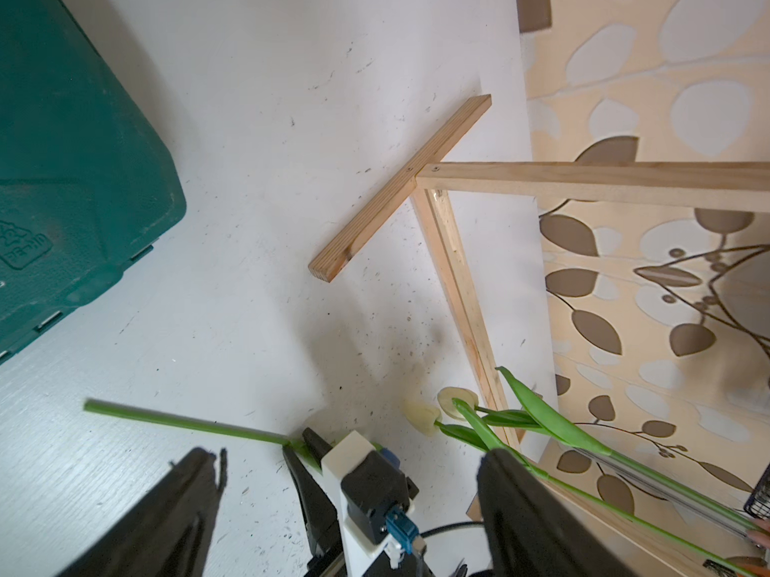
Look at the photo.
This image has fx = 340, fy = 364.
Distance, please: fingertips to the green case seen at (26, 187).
15.5 centimetres
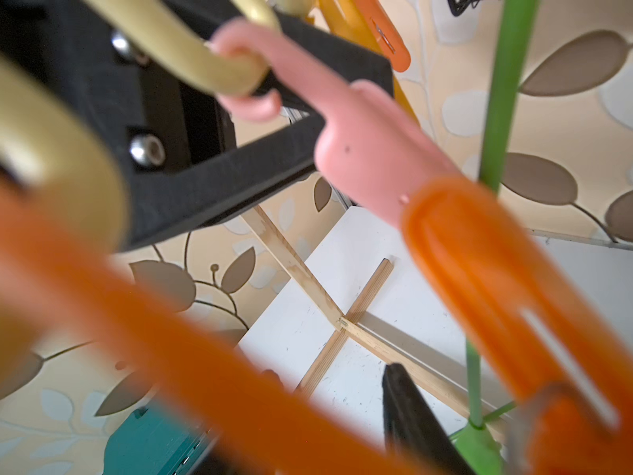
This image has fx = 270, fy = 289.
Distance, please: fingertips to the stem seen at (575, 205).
39.1 centimetres
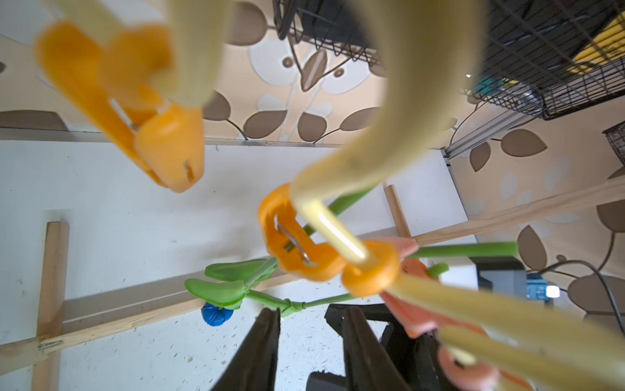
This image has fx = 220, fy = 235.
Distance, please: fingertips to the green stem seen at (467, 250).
10.8 centimetres
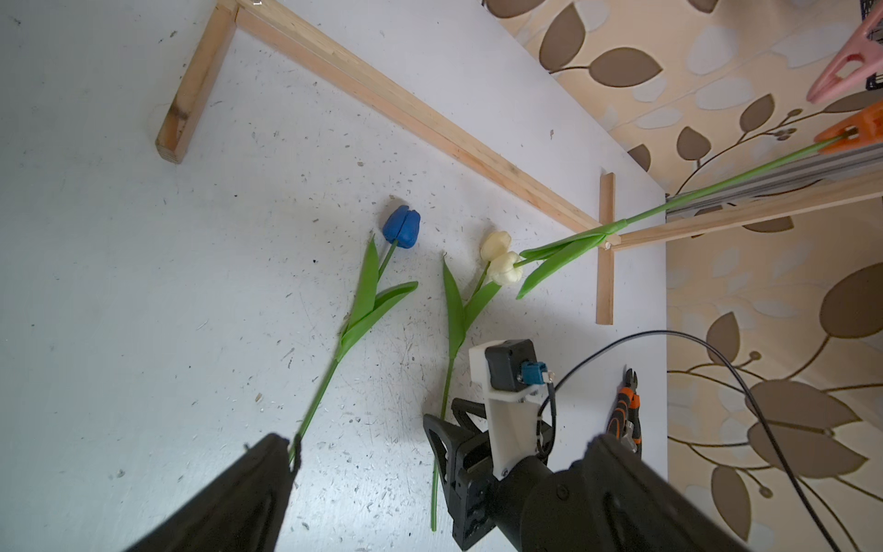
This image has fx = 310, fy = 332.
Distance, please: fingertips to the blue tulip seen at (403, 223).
24.9 centimetres
